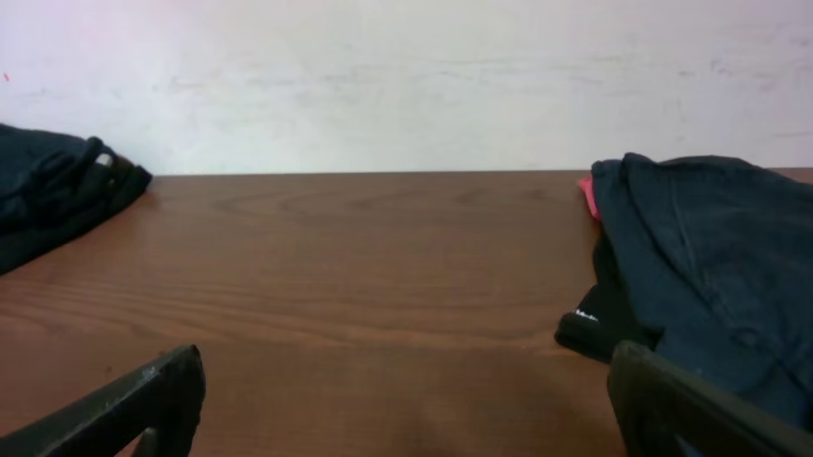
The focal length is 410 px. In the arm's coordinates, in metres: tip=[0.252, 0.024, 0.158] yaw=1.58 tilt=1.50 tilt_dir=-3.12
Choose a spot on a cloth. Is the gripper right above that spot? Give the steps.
Cloth: pixel (706, 217)
Going straight down, the gripper lands: below the picture
Offset right in the picture ≈ 0.275 m
Offset up in the picture ≈ 0.281 m
Picture right, in the arm's axes = (cos(yaw), sin(yaw)) = (cos(1.58), sin(1.58)) = (-0.009, 1.000)
Picture up, in the arm's axes = (-sin(yaw), cos(yaw)) = (-1.000, -0.009)
Move = offset right × picture right + offset up × picture up = 0.275 × (-0.009, 1.000) + 0.281 × (-1.000, -0.009) = (-0.283, 0.272) m
Target = tip + move = (0.252, 0.024) + (-0.283, 0.272) = (-0.031, 0.296) m
Distance to move = √((-0.283)² + 0.272²) = 0.393 m
Lined up (within 0.02 m)? 0.393 ≥ 0.02, so no
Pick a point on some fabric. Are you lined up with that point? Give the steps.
Fabric: pixel (600, 324)
Going straight down, the gripper lands: below the picture
Offset right in the picture ≈ 0.137 m
Offset up in the picture ≈ 0.177 m
Picture right, in the arm's axes = (cos(yaw), sin(yaw)) = (cos(1.58), sin(1.58)) = (-0.009, 1.000)
Picture up, in the arm's axes = (-sin(yaw), cos(yaw)) = (-1.000, -0.009)
Move = offset right × picture right + offset up × picture up = 0.137 × (-0.009, 1.000) + 0.177 × (-1.000, -0.009) = (-0.178, 0.135) m
Target = tip + move = (0.252, 0.024) + (-0.178, 0.135) = (0.074, 0.159) m
Distance to move = √((-0.178)² + 0.135²) = 0.223 m
Lined up (within 0.02 m)? 0.223 ≥ 0.02, so no
